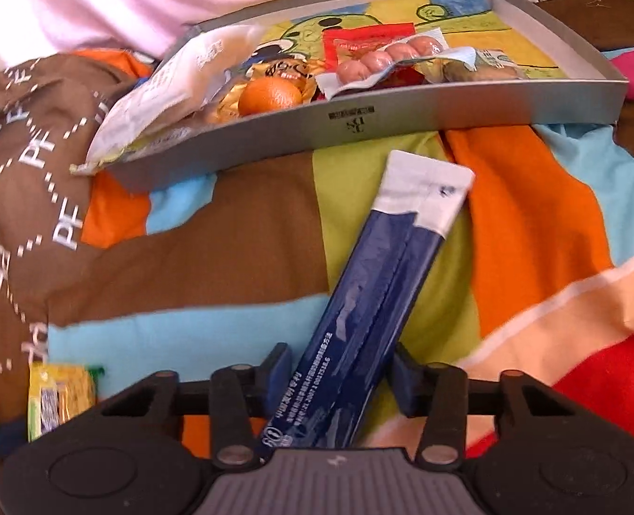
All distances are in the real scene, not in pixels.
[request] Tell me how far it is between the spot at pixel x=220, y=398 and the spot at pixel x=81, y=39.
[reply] 46.7 centimeters.
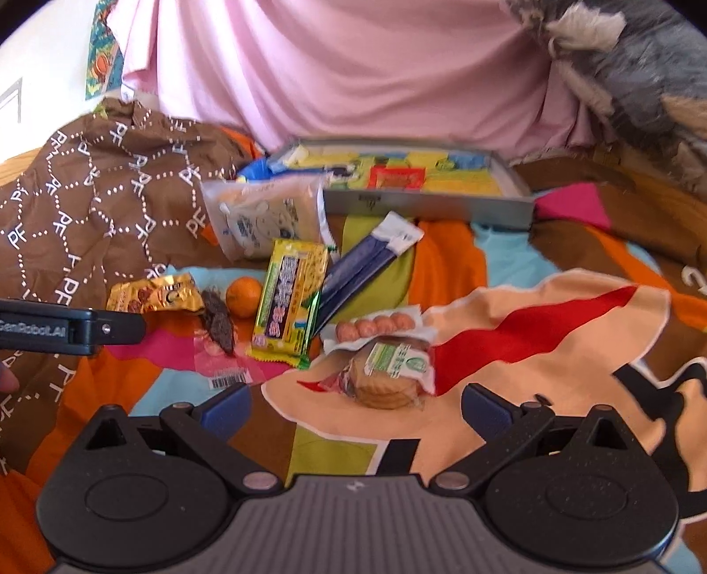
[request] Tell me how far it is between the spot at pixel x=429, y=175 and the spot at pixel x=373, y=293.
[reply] 25.9 centimeters.
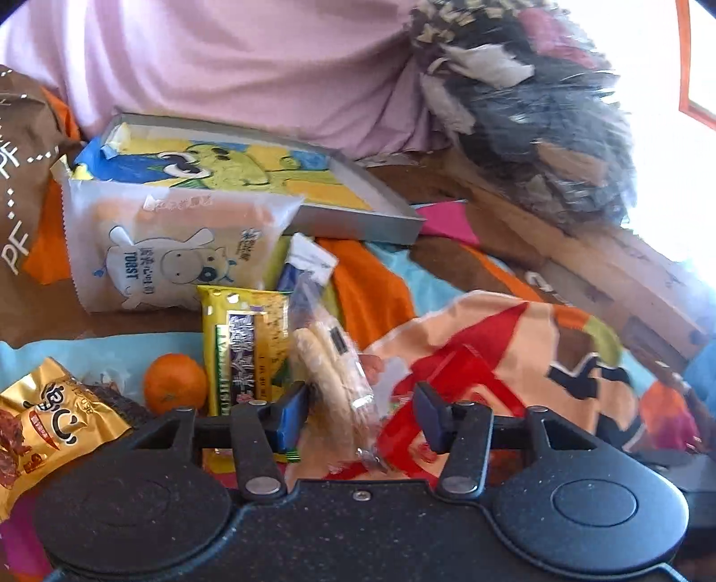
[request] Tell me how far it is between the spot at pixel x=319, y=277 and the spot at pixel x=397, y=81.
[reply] 52.9 centimeters.
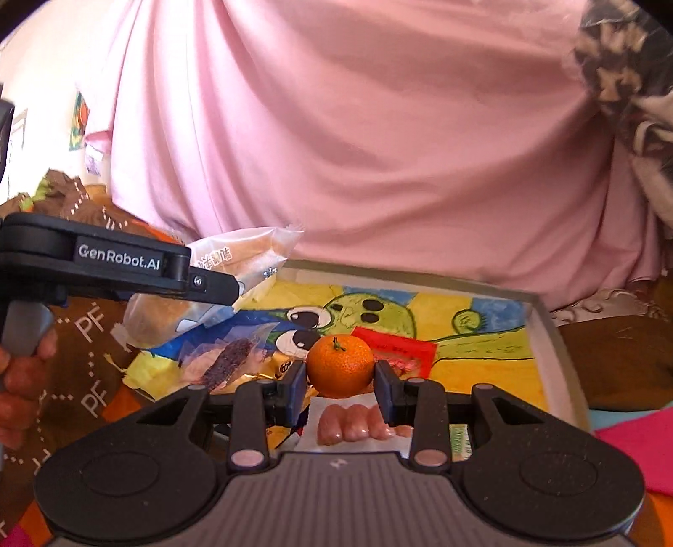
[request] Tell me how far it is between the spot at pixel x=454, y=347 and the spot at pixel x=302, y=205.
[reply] 23.0 centimeters.
